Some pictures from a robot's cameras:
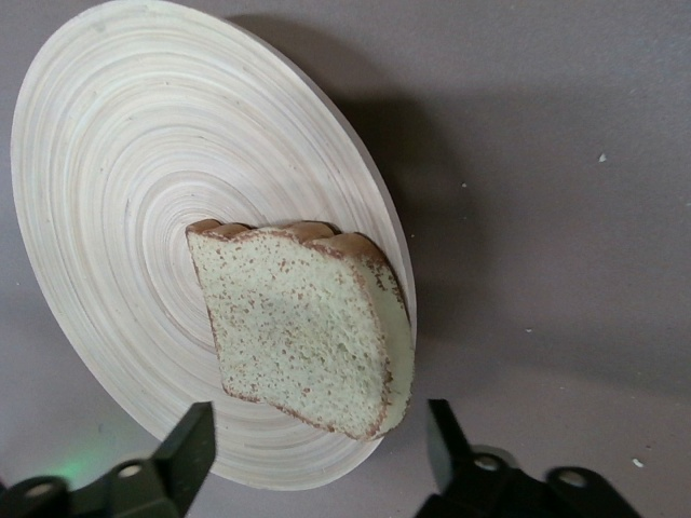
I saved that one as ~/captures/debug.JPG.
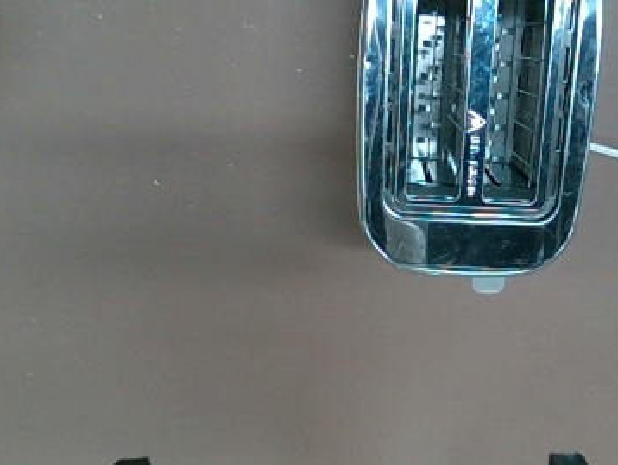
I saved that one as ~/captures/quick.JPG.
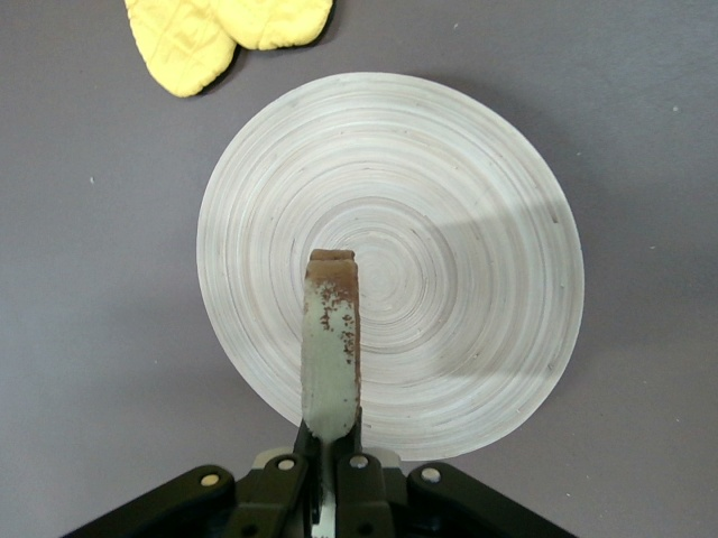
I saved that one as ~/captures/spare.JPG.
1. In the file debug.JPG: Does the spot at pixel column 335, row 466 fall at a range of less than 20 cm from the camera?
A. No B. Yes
A
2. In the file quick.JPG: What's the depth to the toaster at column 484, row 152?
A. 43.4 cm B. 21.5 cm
A
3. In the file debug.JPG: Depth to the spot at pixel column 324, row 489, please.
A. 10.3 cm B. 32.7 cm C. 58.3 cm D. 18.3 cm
B
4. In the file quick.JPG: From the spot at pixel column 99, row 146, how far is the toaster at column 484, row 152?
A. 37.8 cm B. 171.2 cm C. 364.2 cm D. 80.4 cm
A
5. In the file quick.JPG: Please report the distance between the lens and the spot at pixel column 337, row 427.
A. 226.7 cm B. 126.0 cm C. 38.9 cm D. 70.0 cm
D
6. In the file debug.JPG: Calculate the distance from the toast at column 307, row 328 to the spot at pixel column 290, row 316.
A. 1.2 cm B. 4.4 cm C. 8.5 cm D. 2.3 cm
A
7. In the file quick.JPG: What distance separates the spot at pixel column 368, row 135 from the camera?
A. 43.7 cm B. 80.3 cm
A
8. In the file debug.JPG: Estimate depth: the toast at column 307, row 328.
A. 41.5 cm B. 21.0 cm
B
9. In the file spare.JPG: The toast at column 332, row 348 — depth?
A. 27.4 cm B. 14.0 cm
B
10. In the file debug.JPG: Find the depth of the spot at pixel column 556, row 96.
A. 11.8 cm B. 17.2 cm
B
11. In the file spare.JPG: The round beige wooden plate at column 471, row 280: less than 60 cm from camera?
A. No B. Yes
B
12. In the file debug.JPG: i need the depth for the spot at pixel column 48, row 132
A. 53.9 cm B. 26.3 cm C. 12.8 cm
B
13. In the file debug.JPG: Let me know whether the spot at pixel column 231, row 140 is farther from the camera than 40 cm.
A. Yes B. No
B
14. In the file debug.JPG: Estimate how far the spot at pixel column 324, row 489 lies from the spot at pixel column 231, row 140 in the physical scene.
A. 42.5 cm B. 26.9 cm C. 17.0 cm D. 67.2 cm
B
